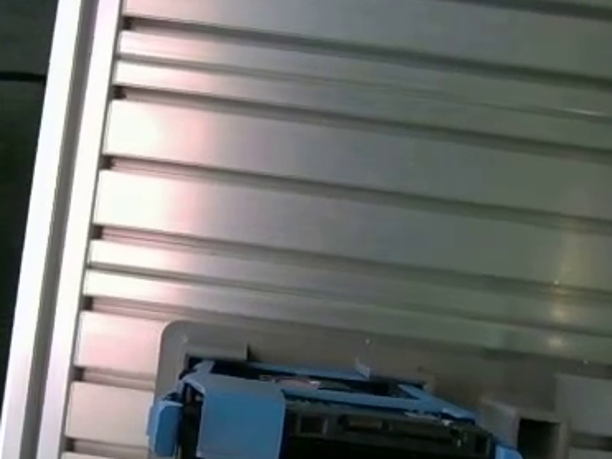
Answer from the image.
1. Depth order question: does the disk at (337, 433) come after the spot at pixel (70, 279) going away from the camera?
Nope
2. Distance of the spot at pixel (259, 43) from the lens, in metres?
It's about 0.374 metres away.
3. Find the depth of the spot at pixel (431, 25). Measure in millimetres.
The depth is 382 millimetres.
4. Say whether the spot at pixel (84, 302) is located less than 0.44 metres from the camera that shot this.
Yep
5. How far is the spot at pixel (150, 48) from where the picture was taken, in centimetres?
The spot at pixel (150, 48) sits about 37.0 centimetres away.
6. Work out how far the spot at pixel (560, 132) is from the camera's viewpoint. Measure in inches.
Around 15.1 inches.
